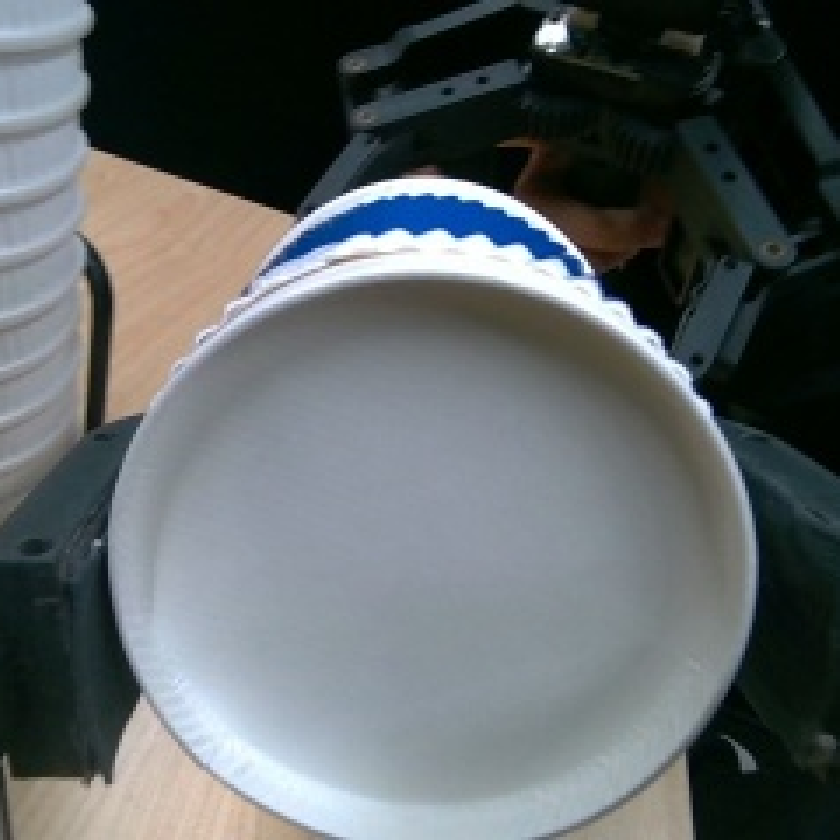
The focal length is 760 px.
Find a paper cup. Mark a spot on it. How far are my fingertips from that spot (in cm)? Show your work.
Where the fingertips would meet: pixel (405, 470), depth ≈ 11.4 cm
Paper cup: pixel (428, 537), depth ≈ 7.5 cm
Ahead = object depth - fingertip depth = 7.5 - 11.4 = -3.9 cm
Right of the fingertips ≈ -0.1 cm
Down from the fingertips ≈ 0.4 cm
Total distance = sqrt(ahead^2 + right^2 + down^2) = sqrt((-3.9)^2 + (-0.1)^2 + 0.4^2) = 3.9 cm
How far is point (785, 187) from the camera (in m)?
0.19
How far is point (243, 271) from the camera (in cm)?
49.4
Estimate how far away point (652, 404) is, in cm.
7.0
